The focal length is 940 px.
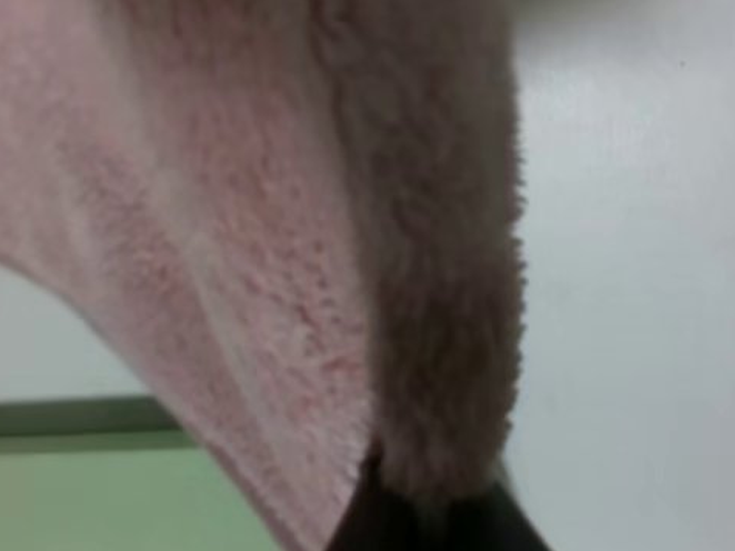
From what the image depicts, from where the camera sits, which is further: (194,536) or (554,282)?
(194,536)

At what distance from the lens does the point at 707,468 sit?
0.820ft

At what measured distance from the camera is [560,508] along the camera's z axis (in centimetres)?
27.4

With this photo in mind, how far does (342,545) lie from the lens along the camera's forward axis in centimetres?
9.7

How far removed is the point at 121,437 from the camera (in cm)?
29.8

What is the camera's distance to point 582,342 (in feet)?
0.76

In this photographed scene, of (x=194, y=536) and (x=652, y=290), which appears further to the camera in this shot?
(x=194, y=536)

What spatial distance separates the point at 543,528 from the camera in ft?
0.92

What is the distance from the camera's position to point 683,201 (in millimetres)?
201

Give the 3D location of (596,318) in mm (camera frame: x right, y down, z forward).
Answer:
(56, 10, 227)

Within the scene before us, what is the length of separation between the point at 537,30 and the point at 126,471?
0.658 ft

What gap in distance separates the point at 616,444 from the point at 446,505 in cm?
15.7

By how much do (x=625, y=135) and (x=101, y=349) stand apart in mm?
163

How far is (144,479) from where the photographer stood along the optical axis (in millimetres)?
308

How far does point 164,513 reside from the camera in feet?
1.04

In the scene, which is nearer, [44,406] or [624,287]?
[624,287]

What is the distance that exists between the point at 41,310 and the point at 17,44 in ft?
0.33

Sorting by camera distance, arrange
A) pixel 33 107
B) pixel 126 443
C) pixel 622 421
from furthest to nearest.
pixel 126 443 → pixel 622 421 → pixel 33 107

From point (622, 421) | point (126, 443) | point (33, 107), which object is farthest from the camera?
point (126, 443)

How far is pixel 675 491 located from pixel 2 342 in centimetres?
20.0

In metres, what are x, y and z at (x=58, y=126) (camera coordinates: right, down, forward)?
(-0.064, -0.031, 0.198)

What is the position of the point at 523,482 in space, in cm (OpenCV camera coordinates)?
(4.5, 6.0, 27.0)
